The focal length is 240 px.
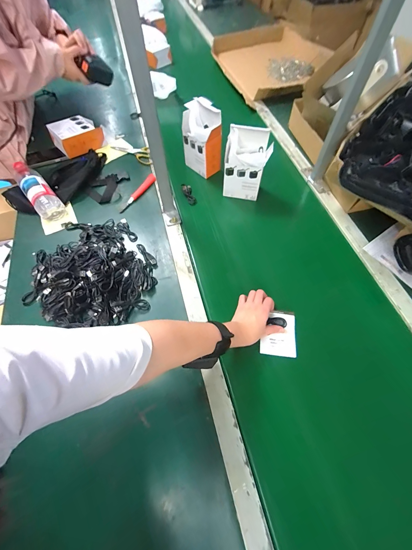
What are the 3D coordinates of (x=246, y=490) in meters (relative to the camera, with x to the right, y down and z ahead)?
(0.065, 0.340, 0.374)

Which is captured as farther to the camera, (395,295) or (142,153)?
(142,153)

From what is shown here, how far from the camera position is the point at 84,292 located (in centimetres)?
49.4

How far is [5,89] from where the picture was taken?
602 millimetres

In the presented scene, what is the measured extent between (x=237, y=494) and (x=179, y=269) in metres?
0.423

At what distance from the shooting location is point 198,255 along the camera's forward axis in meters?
0.616

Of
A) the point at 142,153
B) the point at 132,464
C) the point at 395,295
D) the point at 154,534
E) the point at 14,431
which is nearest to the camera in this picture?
the point at 14,431

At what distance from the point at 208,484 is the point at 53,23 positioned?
129.6cm

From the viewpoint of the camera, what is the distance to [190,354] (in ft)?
1.062

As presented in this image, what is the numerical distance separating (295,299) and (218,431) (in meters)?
0.342

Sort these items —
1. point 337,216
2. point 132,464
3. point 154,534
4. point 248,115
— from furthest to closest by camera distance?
1. point 248,115
2. point 337,216
3. point 132,464
4. point 154,534

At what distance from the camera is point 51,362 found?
0.164 meters

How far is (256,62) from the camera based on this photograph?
118.1 cm

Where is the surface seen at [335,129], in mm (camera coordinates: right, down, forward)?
(317, -354, 577)

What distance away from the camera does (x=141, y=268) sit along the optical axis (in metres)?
0.557

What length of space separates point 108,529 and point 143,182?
2.454 feet

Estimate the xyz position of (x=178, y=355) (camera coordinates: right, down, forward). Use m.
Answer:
(-0.035, 0.103, 0.302)

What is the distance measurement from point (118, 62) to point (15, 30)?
65.3 centimetres

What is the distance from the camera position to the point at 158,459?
1.343ft

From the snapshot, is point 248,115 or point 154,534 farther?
point 248,115

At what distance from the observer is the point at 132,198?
0.681 metres

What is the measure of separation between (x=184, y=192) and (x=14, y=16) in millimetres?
606
